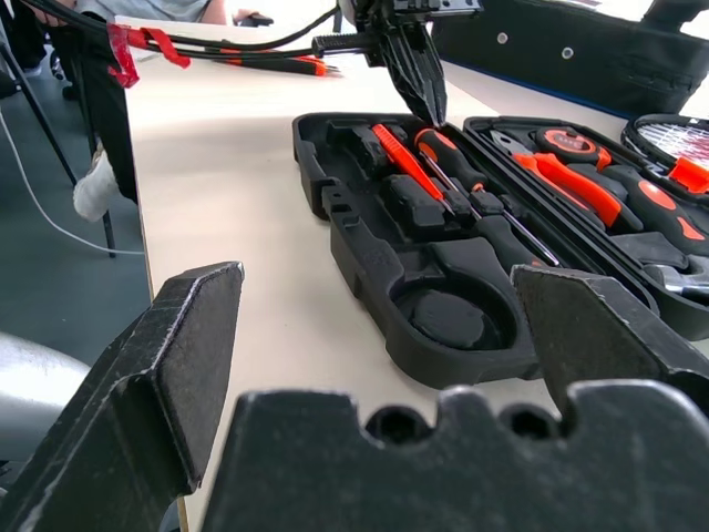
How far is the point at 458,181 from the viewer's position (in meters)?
0.293

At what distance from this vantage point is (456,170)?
0.300 meters

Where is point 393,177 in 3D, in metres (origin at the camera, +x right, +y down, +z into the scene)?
(0.028, -0.054, 0.277)

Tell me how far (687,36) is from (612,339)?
581 mm

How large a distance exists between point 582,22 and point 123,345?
0.608m

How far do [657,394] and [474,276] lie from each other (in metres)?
0.162

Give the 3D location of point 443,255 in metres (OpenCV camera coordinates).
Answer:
(0.048, -0.004, 0.223)

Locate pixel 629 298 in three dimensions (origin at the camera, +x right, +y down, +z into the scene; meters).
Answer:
(0.046, 0.006, 0.072)

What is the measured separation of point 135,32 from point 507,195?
10.49 inches

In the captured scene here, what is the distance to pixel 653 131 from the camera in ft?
1.544

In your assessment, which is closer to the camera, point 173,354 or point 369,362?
point 173,354

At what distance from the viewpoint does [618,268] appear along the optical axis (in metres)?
0.218

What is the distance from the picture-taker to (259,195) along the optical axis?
28.4 cm

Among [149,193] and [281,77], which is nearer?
[149,193]

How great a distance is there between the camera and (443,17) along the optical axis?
0.295m

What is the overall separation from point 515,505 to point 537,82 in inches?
24.24

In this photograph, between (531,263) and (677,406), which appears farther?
(531,263)

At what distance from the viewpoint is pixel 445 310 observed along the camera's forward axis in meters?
0.202

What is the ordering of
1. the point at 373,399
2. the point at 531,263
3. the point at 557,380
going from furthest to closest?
the point at 531,263 → the point at 373,399 → the point at 557,380

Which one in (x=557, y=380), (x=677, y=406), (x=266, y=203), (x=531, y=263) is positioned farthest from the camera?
(x=266, y=203)

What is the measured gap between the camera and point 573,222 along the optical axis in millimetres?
250

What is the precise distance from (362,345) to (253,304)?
0.055m

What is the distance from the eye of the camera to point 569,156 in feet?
1.114
